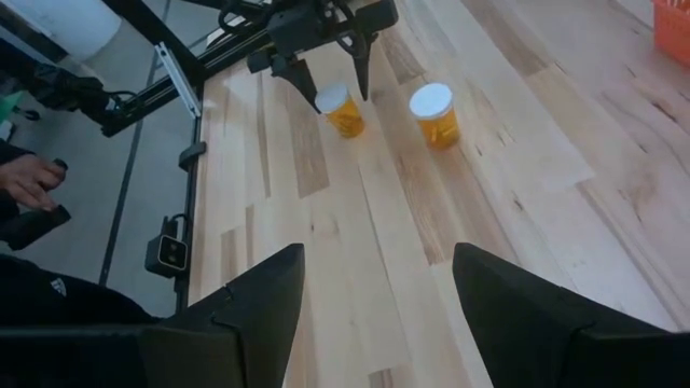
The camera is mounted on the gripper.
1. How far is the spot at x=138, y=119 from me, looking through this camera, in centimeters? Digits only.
79
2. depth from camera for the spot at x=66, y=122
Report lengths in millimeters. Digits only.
3312
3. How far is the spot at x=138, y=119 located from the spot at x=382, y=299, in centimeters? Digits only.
73
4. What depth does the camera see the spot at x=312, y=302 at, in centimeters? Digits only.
39
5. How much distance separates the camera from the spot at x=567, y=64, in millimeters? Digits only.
393
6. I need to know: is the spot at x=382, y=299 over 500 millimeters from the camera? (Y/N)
N
